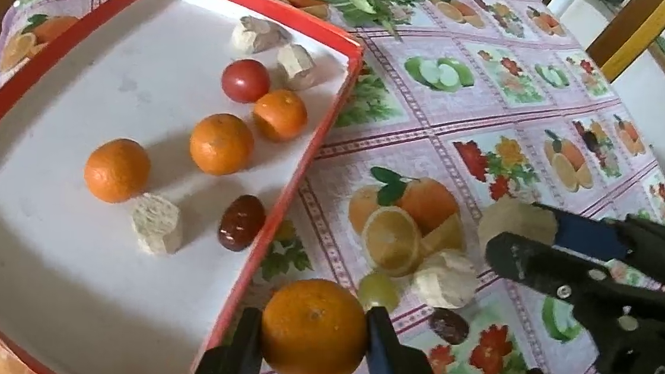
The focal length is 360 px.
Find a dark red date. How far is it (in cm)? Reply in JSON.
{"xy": [241, 221], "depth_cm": 18.2}
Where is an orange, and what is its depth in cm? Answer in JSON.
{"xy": [312, 332], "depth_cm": 10.2}
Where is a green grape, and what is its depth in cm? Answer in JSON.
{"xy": [378, 291], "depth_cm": 19.2}
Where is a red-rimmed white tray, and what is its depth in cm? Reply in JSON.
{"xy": [110, 51], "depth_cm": 22.6}
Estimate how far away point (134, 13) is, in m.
0.241
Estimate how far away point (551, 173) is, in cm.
30.5
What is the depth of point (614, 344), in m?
0.077
